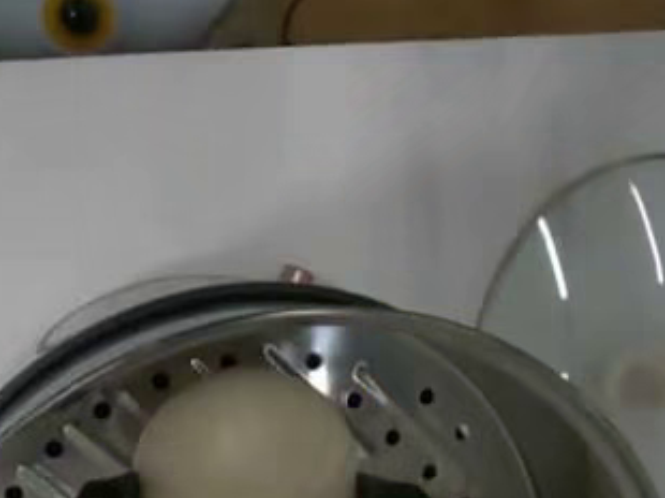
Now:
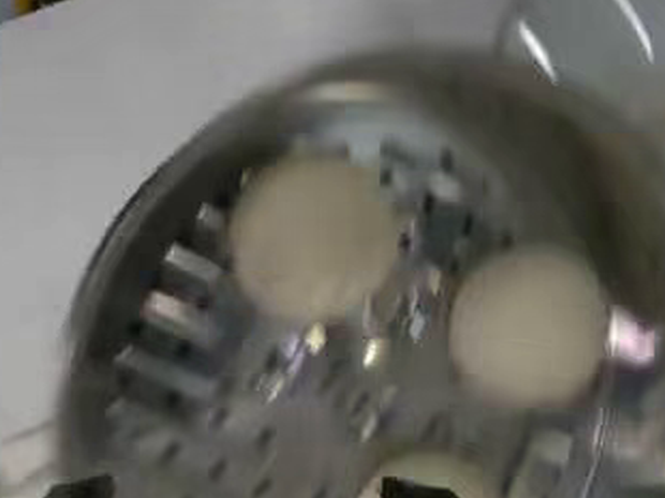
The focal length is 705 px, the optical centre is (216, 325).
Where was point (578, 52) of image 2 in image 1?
[590, 277]
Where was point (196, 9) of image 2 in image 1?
[208, 109]
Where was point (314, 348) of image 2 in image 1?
out of view
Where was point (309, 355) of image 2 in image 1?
out of view
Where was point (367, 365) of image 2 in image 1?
out of view
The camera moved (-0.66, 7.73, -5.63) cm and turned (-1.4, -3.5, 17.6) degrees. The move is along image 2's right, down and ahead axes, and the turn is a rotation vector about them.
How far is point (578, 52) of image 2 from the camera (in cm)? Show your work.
Same point in image 1: (590, 277)
Lens distortion: small
With the camera's turn undone = (590, 277) rotated by (1.4, 3.5, -17.6) degrees = (612, 136)
Parallax in y = 136 − 52 = 84 px
Pixels from centre = 136 − 325 = -189 px
Depth = (focal length × move down − pixels from centre × move ahead) ÷ parallax = (705 × 7.73 − (-189) × (-5.63)) ÷ 84 = (5449.65 − 1064.07) ÷ 84 = 4385.58 ÷ 84 = 52.2 cm
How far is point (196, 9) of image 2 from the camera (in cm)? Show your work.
Same point in image 1: (208, 109)
Lens distortion: small
With the camera's turn undone = (208, 109) rotated by (1.4, 3.5, -17.6) degrees = (183, 97)
Parallax in y = 97 − 9 = 88 px
Pixels from centre = 97 − 325 = -228 px
Depth = (focal length × move down − pixels from centre × move ahead) ÷ parallax = (705 × 7.73 − (-228) × (-5.63)) ÷ 88 = (5449.65 − 1283.64) ÷ 88 = 4166.01 ÷ 88 = 47.3 cm
